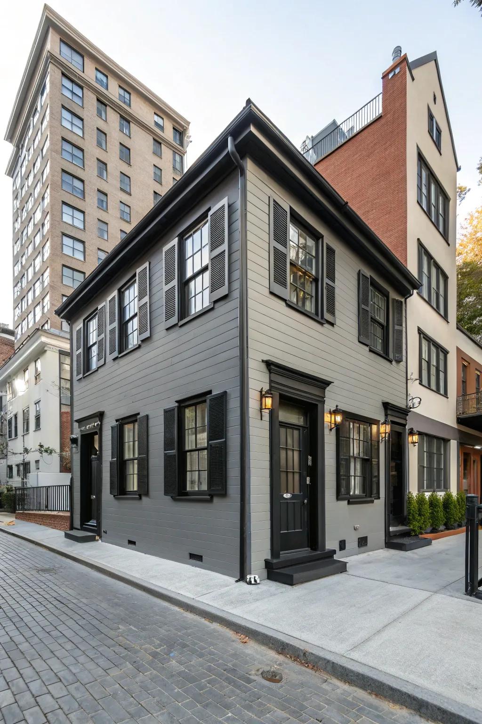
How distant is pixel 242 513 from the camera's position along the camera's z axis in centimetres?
627

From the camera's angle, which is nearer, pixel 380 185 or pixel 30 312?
pixel 380 185

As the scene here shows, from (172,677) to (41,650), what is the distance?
151 cm

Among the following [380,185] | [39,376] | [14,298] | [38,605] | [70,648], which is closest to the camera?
[70,648]

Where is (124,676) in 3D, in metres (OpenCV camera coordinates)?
(-0.99, 2.68, 3.76)

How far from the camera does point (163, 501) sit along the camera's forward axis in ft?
27.2

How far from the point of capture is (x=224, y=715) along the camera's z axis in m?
3.20

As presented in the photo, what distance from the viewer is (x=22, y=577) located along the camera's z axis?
745 cm

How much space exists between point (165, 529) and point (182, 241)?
17.8 ft

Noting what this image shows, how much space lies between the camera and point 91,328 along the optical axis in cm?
1262

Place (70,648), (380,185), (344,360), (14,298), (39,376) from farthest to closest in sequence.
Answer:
(14,298)
(39,376)
(380,185)
(344,360)
(70,648)

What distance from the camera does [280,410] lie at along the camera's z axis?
24.2ft

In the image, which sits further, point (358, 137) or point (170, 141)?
point (170, 141)

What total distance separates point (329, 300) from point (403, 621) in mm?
5523

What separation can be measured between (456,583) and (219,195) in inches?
279

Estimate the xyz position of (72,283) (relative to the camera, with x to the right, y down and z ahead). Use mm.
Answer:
(-10656, -4919, 27844)

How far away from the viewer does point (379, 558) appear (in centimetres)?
845

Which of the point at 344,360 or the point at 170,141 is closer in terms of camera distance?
the point at 344,360

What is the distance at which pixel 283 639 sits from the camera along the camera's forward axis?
426cm

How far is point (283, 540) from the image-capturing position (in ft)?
23.0

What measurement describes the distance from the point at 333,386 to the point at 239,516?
335 cm

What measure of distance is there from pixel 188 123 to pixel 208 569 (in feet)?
135

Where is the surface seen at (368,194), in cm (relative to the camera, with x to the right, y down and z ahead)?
(394, -518, 1364)
